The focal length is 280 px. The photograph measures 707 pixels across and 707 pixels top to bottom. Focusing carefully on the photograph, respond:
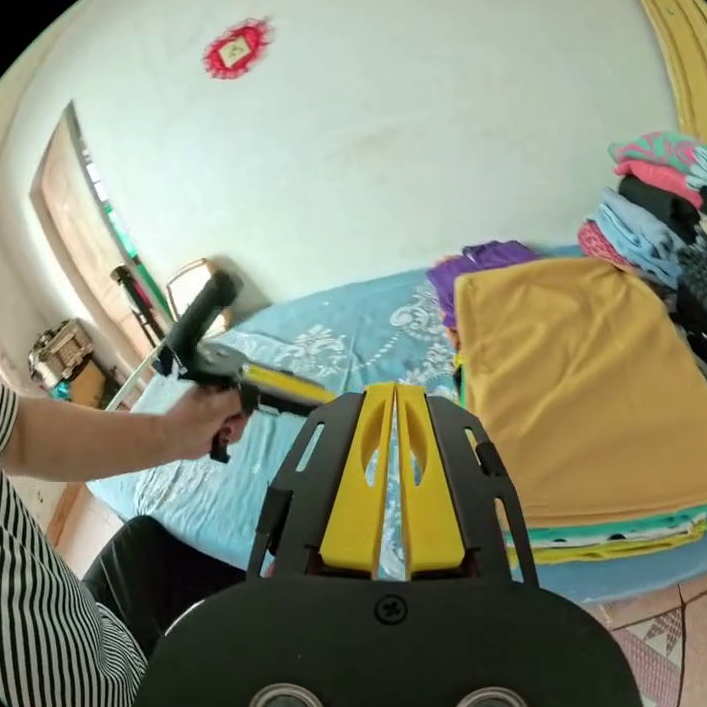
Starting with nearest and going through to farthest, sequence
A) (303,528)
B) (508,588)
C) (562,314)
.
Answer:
(508,588) < (303,528) < (562,314)

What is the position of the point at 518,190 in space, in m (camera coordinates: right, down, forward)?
(0.439, -0.476, 0.630)

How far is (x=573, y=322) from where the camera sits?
30.0cm

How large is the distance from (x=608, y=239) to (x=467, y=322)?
0.555 meters

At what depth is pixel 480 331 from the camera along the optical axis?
1.146ft

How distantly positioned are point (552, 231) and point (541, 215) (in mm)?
63

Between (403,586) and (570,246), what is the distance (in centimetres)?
97.2

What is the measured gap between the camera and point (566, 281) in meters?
0.349

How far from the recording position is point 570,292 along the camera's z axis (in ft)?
1.098

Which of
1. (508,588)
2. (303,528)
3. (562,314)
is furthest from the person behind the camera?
(562,314)

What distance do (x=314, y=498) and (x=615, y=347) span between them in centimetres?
38.9

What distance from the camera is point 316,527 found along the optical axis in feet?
0.199

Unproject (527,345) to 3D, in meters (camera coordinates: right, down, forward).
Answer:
(0.214, -0.015, 0.304)

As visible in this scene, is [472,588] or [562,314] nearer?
[472,588]

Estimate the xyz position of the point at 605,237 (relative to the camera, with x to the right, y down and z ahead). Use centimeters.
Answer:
(62.5, -33.0, 50.0)

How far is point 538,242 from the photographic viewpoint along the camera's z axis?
27.79 inches

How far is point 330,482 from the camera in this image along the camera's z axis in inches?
2.85

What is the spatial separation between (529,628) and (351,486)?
5.6cm

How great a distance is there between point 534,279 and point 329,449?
42.5 cm

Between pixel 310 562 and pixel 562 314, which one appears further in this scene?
pixel 562 314

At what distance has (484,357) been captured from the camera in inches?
12.59

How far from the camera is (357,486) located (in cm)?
7.1
